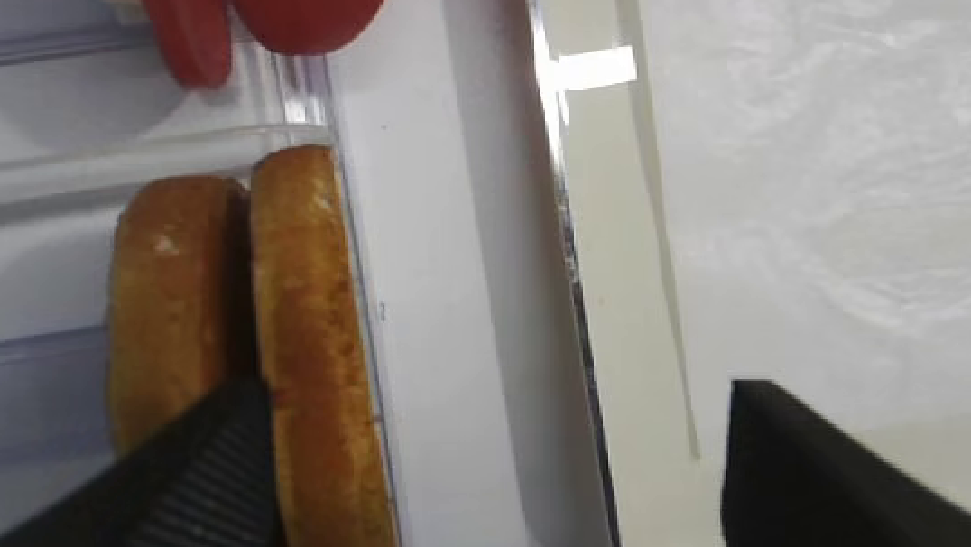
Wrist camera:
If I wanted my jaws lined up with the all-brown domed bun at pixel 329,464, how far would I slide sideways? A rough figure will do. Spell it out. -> left: three centimetres
